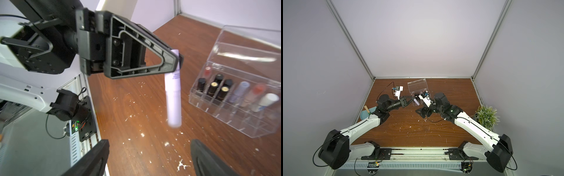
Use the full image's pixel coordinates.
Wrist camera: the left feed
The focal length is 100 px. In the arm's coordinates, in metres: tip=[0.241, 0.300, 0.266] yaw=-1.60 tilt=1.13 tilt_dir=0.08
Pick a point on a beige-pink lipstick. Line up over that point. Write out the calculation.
Beige-pink lipstick: pixel (255, 94)
Going straight down, the gripper lands at: (165, 161)
Gap right in the image ≈ 0.241 m
Gap up in the image ≈ 0.117 m
Image right, in the arm's axes = (cos(yaw), sin(yaw)) = (cos(-1.60), sin(-1.60)) = (-0.029, -1.000)
Image up, in the arm's axes = (-sin(yaw), cos(yaw)) = (1.000, -0.029)
Move = gap right · image right + gap up · image up = 0.241 · (-0.029, -1.000) + 0.117 · (1.000, -0.029) = (0.110, -0.244) m
New position = tip + move = (0.241, 0.300) + (0.110, -0.244) = (0.351, 0.056) m
Length of the move = √(0.110² + (-0.244)²) = 0.268 m
Lined up already (within 0.02 m)? 0.268 ≥ 0.02, so no
